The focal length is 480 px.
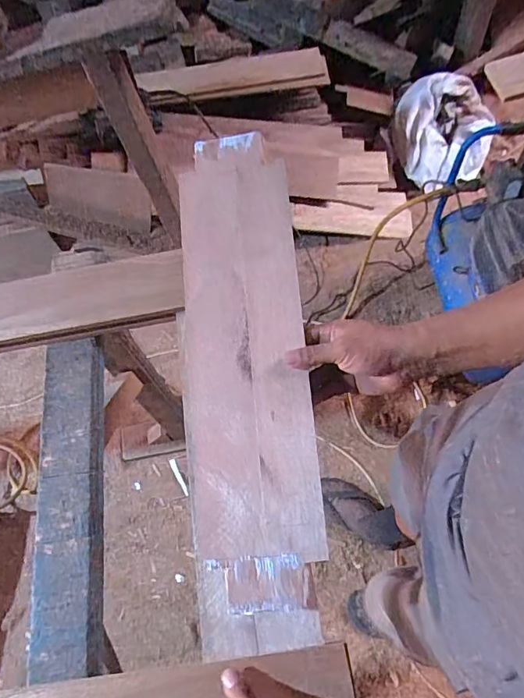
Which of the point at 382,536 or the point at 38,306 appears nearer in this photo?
the point at 38,306

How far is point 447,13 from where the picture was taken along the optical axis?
150.8cm

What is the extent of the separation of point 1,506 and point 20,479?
95mm

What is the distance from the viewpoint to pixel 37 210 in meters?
1.488

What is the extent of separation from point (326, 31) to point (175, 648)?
187.4 cm

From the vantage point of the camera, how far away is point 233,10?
1550 millimetres

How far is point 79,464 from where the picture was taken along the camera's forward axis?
65.1 cm

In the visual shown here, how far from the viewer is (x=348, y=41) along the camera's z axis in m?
1.651

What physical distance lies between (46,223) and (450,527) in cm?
148.7

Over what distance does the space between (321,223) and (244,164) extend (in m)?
1.125

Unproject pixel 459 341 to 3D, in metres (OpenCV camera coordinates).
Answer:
(0.194, -0.003, 0.480)

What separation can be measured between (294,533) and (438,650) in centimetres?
20.4

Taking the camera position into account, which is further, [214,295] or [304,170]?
[304,170]

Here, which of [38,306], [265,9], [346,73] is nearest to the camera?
[38,306]

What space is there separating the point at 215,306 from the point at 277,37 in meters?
1.447

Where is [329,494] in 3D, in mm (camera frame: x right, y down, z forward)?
(190, 421, 1314)

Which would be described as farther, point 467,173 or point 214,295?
point 467,173

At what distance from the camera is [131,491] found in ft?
4.568

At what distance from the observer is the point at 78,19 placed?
1.163 meters

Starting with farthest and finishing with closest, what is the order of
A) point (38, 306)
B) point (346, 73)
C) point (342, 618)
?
point (346, 73) > point (342, 618) > point (38, 306)

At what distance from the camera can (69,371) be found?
73.7 cm

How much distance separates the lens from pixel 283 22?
1.582m

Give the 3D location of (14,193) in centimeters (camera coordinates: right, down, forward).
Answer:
(-73.8, -44.8, 145.0)
